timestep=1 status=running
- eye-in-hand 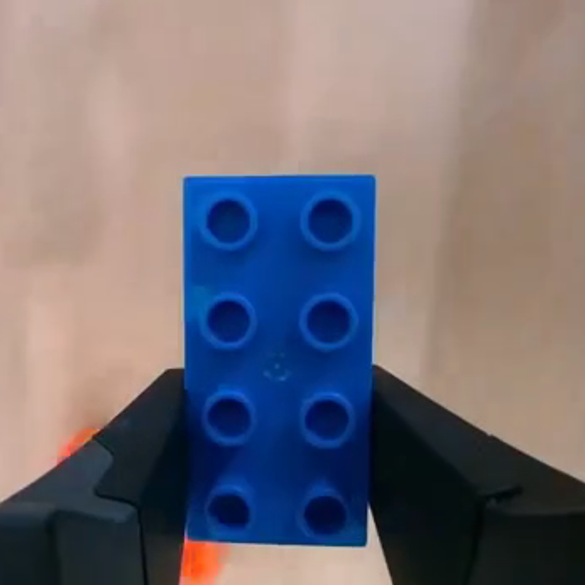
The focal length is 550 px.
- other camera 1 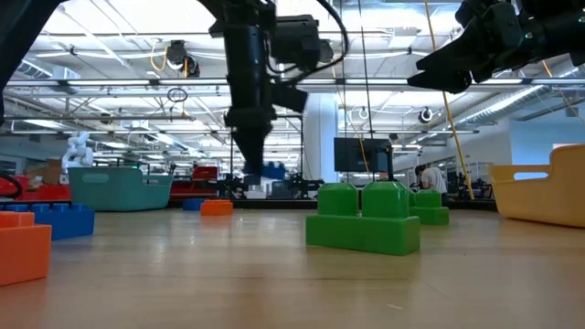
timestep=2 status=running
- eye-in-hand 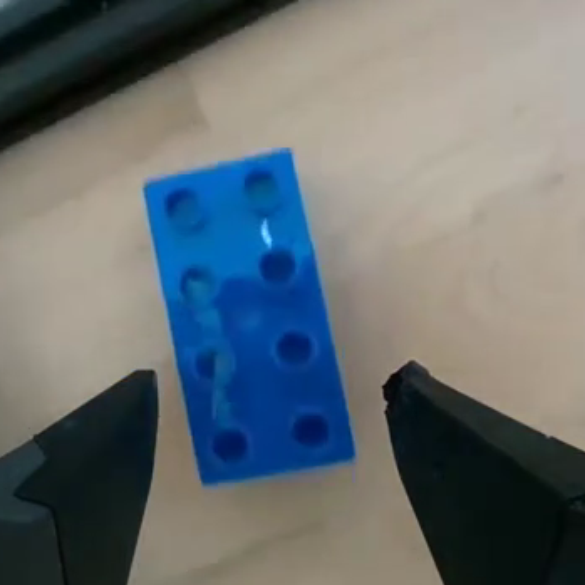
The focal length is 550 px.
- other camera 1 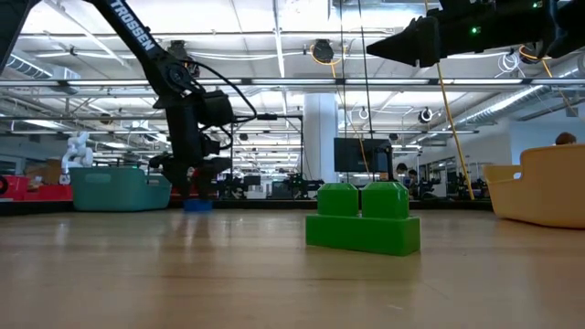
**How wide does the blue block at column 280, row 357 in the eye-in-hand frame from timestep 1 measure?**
3.1 centimeters

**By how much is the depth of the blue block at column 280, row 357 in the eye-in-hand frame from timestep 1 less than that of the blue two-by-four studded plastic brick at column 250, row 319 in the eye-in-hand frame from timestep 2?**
2.1 centimeters

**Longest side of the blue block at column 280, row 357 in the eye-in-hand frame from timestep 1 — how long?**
6.2 centimeters

